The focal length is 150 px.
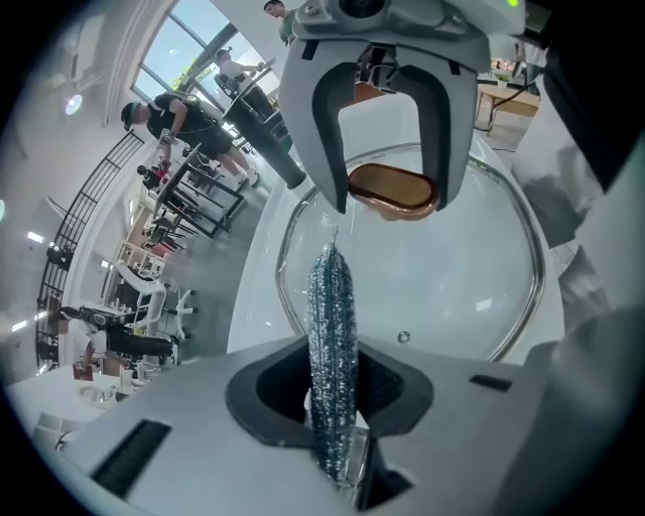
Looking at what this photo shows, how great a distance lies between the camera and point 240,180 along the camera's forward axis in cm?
200.7

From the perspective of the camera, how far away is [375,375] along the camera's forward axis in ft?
0.20

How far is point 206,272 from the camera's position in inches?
56.55

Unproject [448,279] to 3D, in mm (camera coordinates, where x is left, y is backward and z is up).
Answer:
(-117, -118, -21)

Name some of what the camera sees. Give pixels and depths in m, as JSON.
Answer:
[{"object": "flattened steel scourer", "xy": [330, 302], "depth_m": 0.067}]

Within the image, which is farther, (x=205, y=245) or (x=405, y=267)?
(x=205, y=245)

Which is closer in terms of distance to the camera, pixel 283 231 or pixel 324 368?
pixel 324 368

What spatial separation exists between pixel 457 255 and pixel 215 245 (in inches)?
80.82

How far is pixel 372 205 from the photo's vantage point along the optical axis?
0.10 metres

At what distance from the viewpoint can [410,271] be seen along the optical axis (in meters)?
0.14

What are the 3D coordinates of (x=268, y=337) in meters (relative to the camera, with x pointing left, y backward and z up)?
(0.071, -0.174, -0.102)

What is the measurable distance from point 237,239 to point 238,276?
447mm

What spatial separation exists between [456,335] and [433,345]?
0.02 meters

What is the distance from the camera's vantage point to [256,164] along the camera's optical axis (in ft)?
6.89

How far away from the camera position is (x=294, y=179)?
289mm

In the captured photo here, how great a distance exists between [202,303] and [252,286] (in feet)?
5.17

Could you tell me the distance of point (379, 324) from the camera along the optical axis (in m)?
0.13

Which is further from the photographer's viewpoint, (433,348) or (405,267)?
(405,267)
